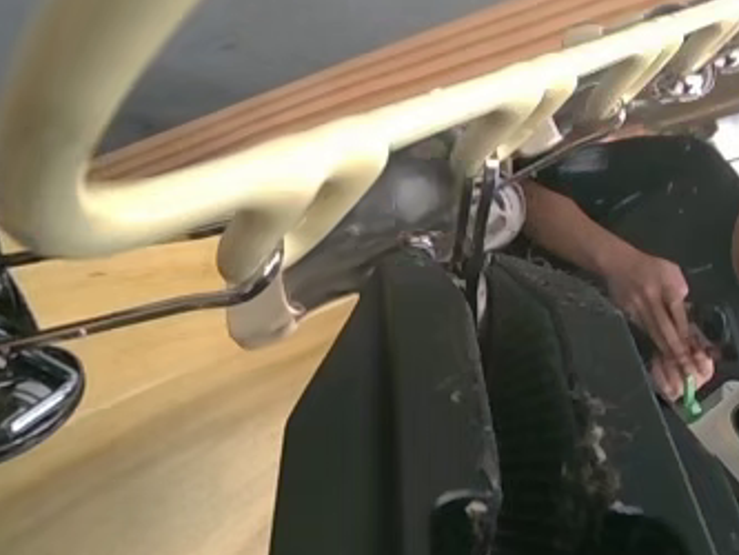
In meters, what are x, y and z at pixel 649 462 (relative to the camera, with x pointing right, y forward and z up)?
(0.021, 0.066, -0.014)

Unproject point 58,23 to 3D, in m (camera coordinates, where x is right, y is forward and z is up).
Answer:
(-0.022, 0.062, 0.018)

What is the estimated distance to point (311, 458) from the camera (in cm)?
6.9

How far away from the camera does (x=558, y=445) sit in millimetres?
68

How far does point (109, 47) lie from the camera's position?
0.203 feet

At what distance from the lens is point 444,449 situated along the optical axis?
6.6 cm

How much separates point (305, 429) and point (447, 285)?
20 millimetres

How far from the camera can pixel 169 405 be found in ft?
1.437

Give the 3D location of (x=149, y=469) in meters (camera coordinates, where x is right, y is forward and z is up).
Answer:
(-0.102, 0.413, -0.088)

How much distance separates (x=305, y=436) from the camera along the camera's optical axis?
71mm

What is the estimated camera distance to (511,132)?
0.096m

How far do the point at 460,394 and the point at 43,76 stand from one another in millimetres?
40

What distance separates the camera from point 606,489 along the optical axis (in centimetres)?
6.3

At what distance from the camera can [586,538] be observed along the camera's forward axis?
0.063 meters

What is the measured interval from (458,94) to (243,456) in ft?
1.349

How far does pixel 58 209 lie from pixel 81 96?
0.012m

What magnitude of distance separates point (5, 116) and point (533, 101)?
53 millimetres

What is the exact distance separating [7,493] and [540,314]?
320 mm
